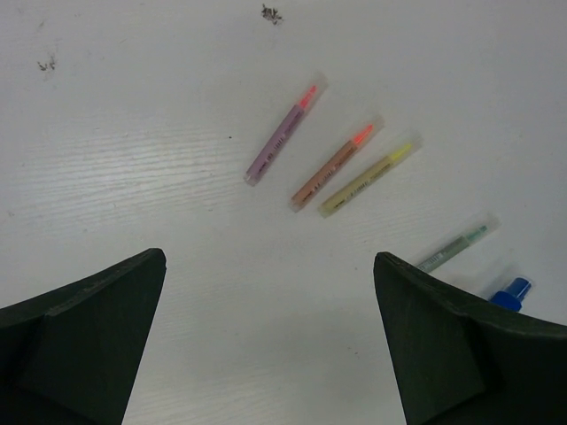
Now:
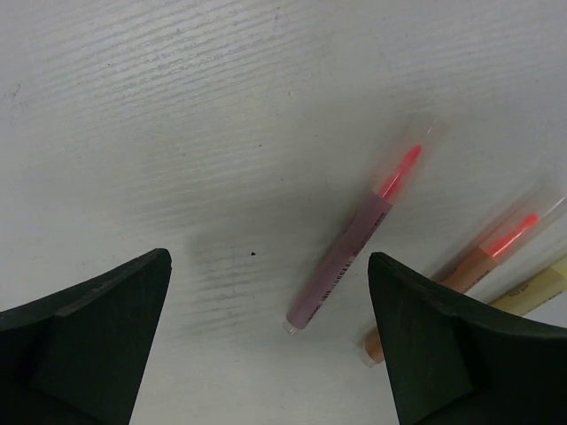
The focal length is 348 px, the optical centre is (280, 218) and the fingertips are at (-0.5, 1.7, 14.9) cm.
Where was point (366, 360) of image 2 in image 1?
[293, 207]
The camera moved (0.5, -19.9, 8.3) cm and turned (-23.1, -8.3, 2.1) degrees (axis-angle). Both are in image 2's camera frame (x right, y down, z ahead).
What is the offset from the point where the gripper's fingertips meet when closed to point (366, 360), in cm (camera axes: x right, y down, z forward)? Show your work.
Same point in image 1: (293, 207)
Lens distortion: small
Corrected for the turn = (293, 207) rotated by (23.1, 8.3, -2.1) degrees = (346, 53)
Shift in y = 53 - 360 = -307 px
Pixels from centre = 53 - 218 = -165 px
Depth = (focal length × move down - pixels from centre × move ahead) / shift = (348 × (-19.9) - (-165) × 8.3) / (-307) = (-6925.2 - (-1369.5)) / (-307) = -5555.7 / (-307) = 18.1 cm
Right of the camera = (x - centre x) × depth / focal length = (366 - 280) × 18.1 / 348 = 4.5 cm
Down from the camera = (y - centre y) × depth / focal length = (360 - 218) × 18.1 / 348 = 7.4 cm
From the fingertips = (right, down, depth) - fingertips = (4.5, 7.4, 18.1) - (-0.5, 1.7, 14.9) = (5.0, 5.7, 3.2) cm
Between the fingers? no
